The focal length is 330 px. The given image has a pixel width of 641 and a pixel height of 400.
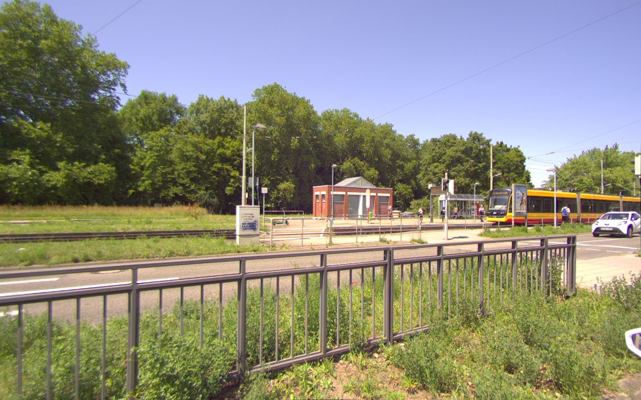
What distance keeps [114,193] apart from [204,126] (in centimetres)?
2463

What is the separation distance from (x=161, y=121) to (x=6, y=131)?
25.3m

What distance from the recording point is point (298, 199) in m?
60.4

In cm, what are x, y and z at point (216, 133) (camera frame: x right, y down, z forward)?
(-1986, -1227, 6105)

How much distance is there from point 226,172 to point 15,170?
24.7 meters

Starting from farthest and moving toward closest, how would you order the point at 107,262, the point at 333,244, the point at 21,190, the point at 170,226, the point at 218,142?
the point at 218,142 > the point at 21,190 > the point at 170,226 > the point at 333,244 > the point at 107,262

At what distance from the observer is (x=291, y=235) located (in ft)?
49.2

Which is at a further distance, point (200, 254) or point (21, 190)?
point (21, 190)

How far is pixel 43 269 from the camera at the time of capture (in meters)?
7.85

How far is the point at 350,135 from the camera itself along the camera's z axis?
71206mm

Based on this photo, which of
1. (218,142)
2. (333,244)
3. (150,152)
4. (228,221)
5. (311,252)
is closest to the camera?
(311,252)

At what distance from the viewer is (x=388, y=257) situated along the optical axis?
32.4ft

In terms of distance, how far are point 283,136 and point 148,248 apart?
165 ft

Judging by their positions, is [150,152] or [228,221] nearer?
[228,221]

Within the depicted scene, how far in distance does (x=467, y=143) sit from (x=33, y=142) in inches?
2400

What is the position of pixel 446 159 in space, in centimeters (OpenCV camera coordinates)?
(2261, -765, 6037)

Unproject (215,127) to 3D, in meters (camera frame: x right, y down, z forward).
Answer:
(-18.73, -12.67, 57.55)

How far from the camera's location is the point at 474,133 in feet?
199

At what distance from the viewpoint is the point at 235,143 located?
51.6 metres

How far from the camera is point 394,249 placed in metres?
12.1

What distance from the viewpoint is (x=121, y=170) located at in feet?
145

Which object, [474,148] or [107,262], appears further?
[474,148]

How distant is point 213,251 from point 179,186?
131 feet
